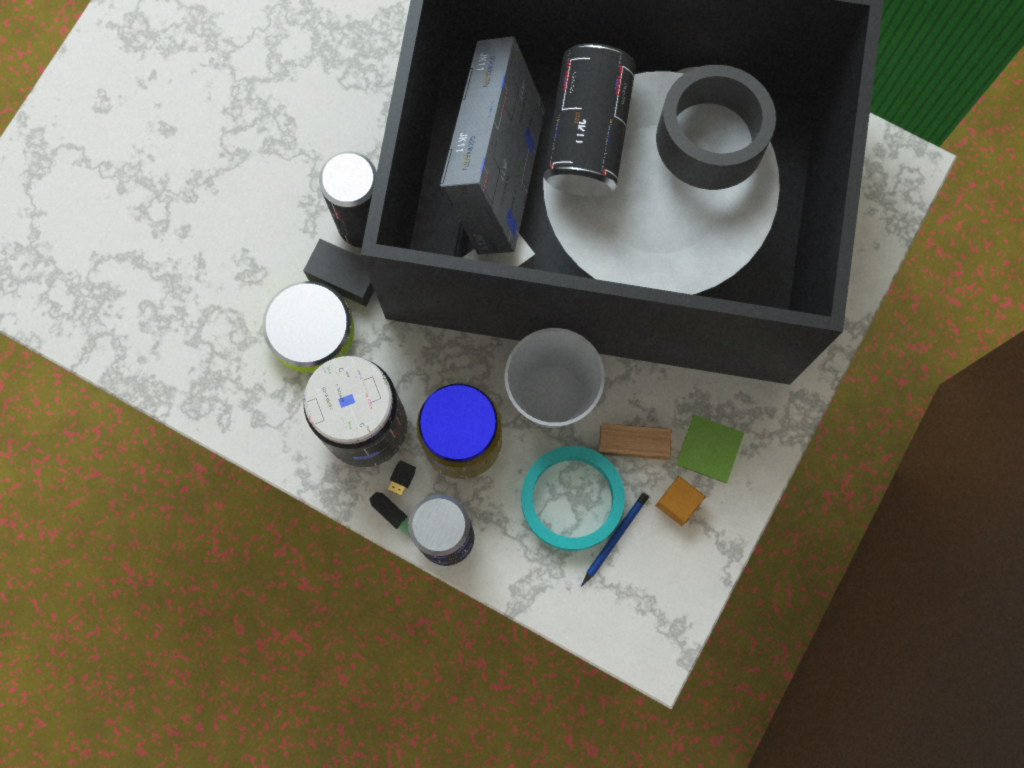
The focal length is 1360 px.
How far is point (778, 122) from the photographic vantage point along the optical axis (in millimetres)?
1377

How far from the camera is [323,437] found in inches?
46.87

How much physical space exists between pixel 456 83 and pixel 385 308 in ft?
0.847

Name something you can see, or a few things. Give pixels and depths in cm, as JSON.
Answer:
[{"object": "plate", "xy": [666, 210], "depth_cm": 125.9}, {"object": "box", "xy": [494, 146], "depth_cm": 123.3}]

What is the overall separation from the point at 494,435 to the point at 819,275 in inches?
12.57

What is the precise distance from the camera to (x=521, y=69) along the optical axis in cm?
130.5

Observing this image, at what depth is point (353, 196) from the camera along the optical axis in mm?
1225

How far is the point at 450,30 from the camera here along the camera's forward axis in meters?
1.350

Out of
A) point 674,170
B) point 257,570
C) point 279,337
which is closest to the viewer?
point 674,170

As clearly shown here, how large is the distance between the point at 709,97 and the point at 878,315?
3.023 ft

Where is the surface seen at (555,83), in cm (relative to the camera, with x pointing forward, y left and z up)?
(138.6, -4.4, 30.5)

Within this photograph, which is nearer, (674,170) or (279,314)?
(674,170)

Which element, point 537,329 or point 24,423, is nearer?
point 537,329

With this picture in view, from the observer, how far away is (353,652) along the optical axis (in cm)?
197.3

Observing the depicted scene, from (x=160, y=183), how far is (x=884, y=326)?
1.156 metres

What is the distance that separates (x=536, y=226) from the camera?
4.449ft

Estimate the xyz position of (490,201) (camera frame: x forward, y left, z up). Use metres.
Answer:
(1.219, 0.019, 0.163)

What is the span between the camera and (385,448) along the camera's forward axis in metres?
1.251
